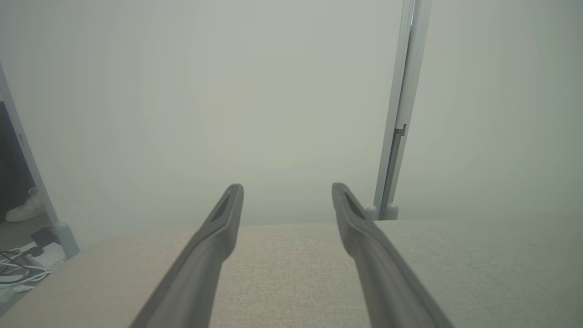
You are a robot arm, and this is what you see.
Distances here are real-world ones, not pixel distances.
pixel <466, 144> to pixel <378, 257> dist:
80.3 centimeters
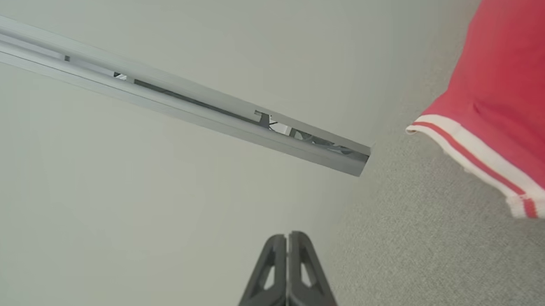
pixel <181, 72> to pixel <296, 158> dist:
28.0 centimeters
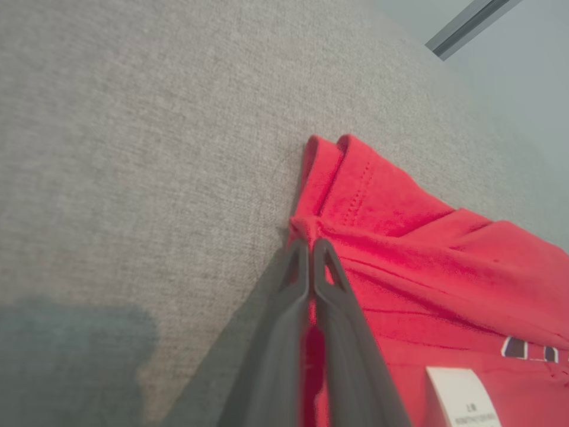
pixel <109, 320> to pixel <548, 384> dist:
24.1 centimeters
